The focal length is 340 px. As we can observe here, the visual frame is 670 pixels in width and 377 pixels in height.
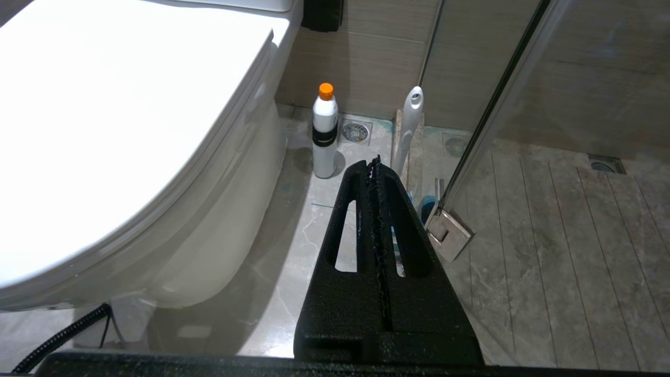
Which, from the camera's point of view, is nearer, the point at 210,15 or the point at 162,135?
the point at 162,135

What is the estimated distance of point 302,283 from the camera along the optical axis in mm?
719

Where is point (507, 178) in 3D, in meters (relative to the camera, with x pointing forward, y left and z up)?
(0.858, -0.443, 0.022)

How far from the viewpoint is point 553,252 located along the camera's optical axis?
2.403ft

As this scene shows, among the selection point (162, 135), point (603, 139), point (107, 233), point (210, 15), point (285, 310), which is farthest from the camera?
point (603, 139)

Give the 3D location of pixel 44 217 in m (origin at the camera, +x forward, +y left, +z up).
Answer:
(0.334, 0.291, -0.030)

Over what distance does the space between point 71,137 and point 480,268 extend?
2.394 feet

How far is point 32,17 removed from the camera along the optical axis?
0.534 metres

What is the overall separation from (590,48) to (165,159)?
34.41 inches

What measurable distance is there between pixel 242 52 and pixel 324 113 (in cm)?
26.5

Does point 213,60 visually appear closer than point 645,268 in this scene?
Yes

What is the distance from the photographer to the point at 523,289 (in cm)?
68.3

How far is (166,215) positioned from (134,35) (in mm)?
329

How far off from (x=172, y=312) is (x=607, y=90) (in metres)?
1.102

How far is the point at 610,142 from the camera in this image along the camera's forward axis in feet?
2.914

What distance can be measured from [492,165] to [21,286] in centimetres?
92.5

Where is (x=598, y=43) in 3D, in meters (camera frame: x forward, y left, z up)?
(0.721, -0.569, 0.311)

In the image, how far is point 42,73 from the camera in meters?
0.466

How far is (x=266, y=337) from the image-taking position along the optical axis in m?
0.660

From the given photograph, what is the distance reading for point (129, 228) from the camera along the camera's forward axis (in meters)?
0.340

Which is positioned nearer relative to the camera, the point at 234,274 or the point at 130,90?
the point at 130,90

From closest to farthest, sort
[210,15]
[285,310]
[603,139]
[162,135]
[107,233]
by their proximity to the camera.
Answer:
1. [107,233]
2. [162,135]
3. [210,15]
4. [285,310]
5. [603,139]

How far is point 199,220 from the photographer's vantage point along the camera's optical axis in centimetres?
45.7
